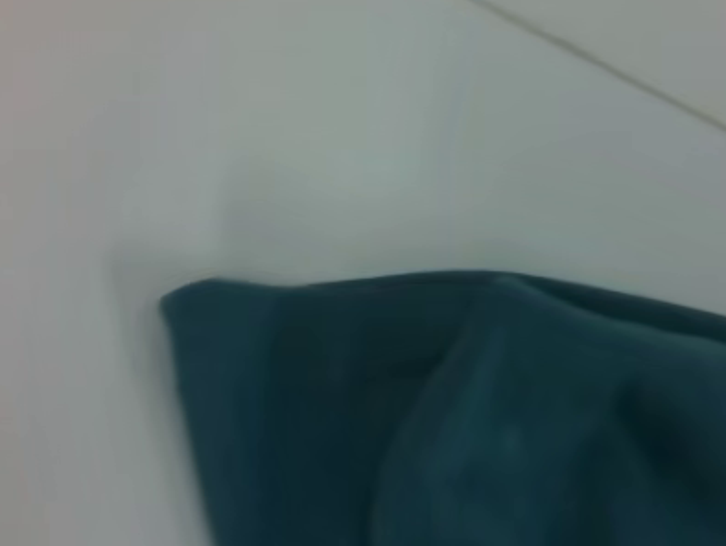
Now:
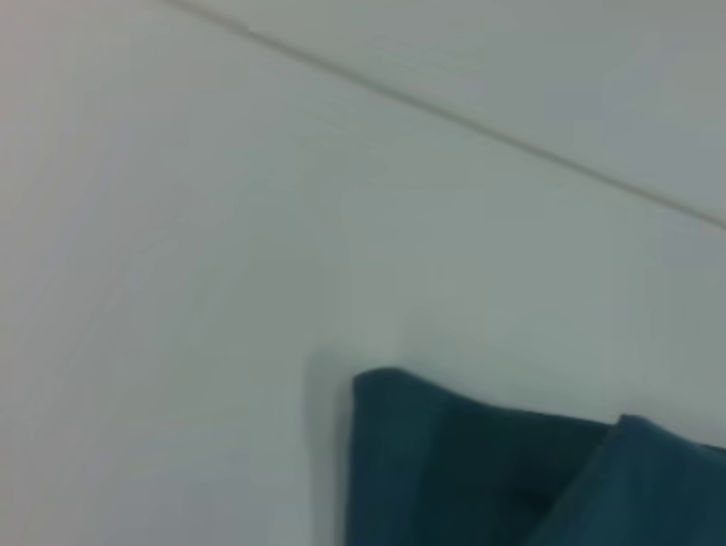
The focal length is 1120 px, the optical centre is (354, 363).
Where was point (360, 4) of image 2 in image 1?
out of view
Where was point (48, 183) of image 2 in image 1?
out of view
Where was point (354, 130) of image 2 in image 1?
out of view
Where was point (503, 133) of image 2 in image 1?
out of view
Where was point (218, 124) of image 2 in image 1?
out of view
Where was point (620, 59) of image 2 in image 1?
out of view
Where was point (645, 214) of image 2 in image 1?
out of view
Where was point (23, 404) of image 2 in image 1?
out of view
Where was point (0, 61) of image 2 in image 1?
out of view
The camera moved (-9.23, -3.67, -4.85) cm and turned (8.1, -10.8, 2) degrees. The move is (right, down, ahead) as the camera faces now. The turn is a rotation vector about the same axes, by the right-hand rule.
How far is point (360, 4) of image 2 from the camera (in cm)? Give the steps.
Same point in image 1: out of view, so can't triangulate
Depth by eye ≈ 32.2 cm
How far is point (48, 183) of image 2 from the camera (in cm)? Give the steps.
Same point in image 1: out of view, so can't triangulate
Depth by eye ≈ 26.2 cm
